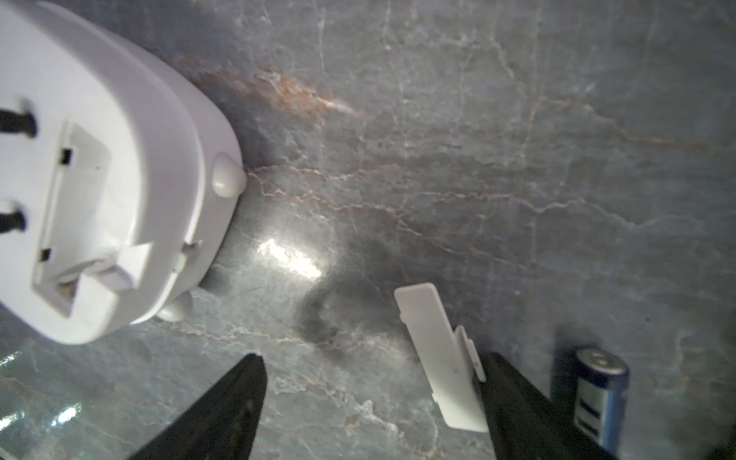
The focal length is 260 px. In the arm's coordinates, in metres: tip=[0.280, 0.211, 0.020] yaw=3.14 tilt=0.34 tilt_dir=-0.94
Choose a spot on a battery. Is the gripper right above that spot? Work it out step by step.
Battery: at (602, 395)
Going straight down, the gripper lands at: (376, 350)
Error right in the picture ≈ 0.072 m
Error up in the picture ≈ 0.005 m (measured in the arm's xy plane; from this camera angle, the point appears below the landing spot)
Picture right, in the arm's axes = (cos(yaw), sin(yaw)) = (cos(3.14), sin(3.14)) = (-1.000, 0.002)
Picture up, in the arm's axes = (-sin(yaw), cos(yaw)) = (-0.002, -1.000)
Move = error right × picture right + error up × picture up = 0.072 × (-1.000, 0.002) + 0.005 × (-0.002, -1.000) = (-0.072, -0.005) m
Goal = tip + move = (0.280, 0.211) + (-0.072, -0.005) = (0.208, 0.206) m
Length of the move = √((-0.072)² + (-0.005)²) = 0.072 m
Lined up (within 0.02 m)? 0.072 ≥ 0.02, so no
